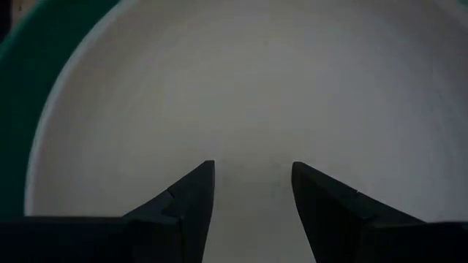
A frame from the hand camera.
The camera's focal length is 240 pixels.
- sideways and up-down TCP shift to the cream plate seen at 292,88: Right 2.3 centimeters, up 3.3 centimeters.
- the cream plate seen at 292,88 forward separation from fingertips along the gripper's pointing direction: 4.4 centimeters.
